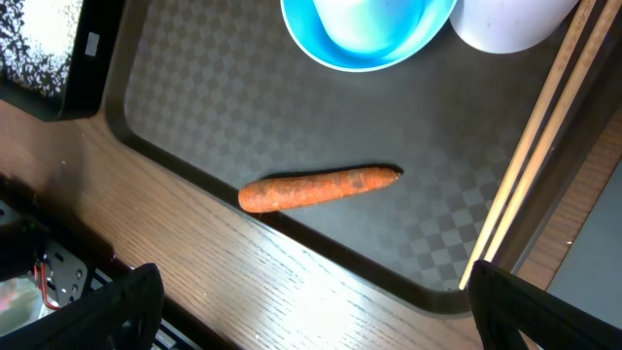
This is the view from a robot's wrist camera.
### Width across the carrot, please. Measure in centimetres. Tell me briefly.
Best guess: 2 cm.

### How long is the carrot, measured along its longest visible side? Measure in centimetres. Tell me briefly.
Somewhere around 13 cm.

### distance camera the small light-blue bowl
Measure in centimetres. Tell me briefly.
It's roughly 23 cm from the lens.

